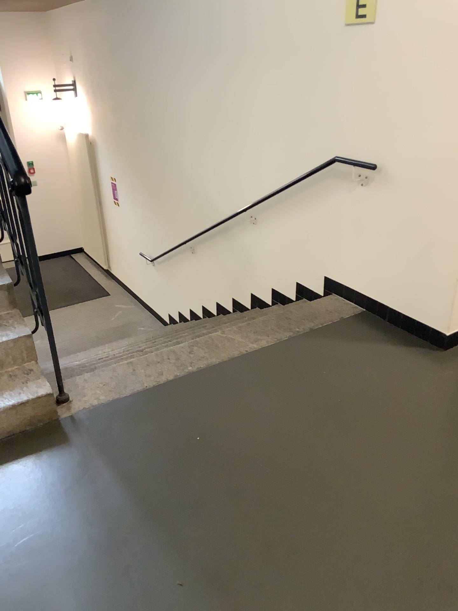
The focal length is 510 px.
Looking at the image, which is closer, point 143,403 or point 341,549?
point 341,549

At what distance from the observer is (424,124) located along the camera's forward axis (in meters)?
2.47

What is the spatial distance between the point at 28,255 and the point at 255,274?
6.63ft

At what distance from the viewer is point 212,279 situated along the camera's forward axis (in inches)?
190

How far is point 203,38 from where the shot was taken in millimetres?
4004

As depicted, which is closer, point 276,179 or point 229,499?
point 229,499

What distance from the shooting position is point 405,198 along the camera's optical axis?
269 centimetres

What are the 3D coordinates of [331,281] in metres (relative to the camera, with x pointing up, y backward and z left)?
(0.12, -3.40, -0.70)

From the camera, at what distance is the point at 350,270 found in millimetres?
3211

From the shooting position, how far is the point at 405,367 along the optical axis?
8.50 ft

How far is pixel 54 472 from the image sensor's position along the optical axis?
198cm

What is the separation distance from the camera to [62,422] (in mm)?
2260

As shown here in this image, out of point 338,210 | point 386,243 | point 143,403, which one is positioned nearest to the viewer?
point 143,403

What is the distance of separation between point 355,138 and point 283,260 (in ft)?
3.76

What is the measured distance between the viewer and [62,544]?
1692 millimetres

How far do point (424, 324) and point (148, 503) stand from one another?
5.92 ft

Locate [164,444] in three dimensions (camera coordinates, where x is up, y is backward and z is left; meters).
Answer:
(-0.61, -2.13, 0.27)

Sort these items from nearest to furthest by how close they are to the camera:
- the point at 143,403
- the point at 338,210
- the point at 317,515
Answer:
1. the point at 317,515
2. the point at 143,403
3. the point at 338,210

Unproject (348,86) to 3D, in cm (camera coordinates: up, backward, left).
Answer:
(119, -284, -67)

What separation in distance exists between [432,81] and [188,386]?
1863 mm

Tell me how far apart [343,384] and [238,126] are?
2257 millimetres

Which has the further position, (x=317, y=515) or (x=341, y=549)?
(x=317, y=515)

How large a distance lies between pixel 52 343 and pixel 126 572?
1.14 meters
